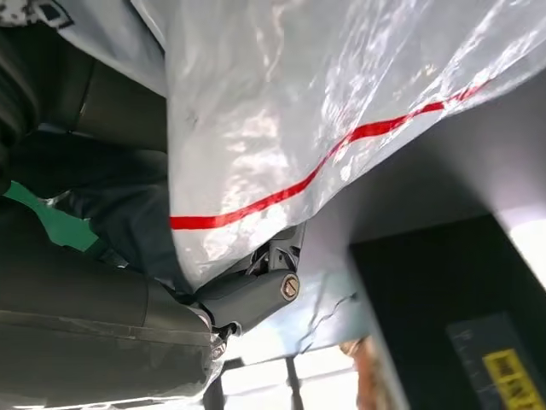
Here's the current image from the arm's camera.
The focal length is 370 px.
Camera-to-spot at pixel (492, 326) range?
(a) 13.6 cm
(b) 2.8 cm
(c) 6.2 cm
(d) 29.6 cm
d
The spot at pixel (457, 320) — depth?
(a) 18.3 cm
(b) 49.1 cm
(c) 30.0 cm
(d) 80.4 cm
c
How far away does the spot at pixel (533, 289) sit from the point where this was shot?
(a) 48.7 cm
(b) 74.6 cm
(c) 31.8 cm
(d) 20.8 cm
c
In this image, is the spot at pixel (502, 390) over 70 cm away from the camera?
(a) No
(b) Yes
a
Looking at this photo, what's the depth of the spot at pixel (406, 377)?
(a) 13.1 cm
(b) 27.5 cm
(c) 6.2 cm
b
which one is more distant the spot at pixel (493, 332) or the spot at pixel (366, 245)
(a) the spot at pixel (493, 332)
(b) the spot at pixel (366, 245)
b
So how far is the spot at pixel (533, 289) from the spot at pixel (366, 245)?
(a) 28.9 cm
(b) 14.3 cm
b
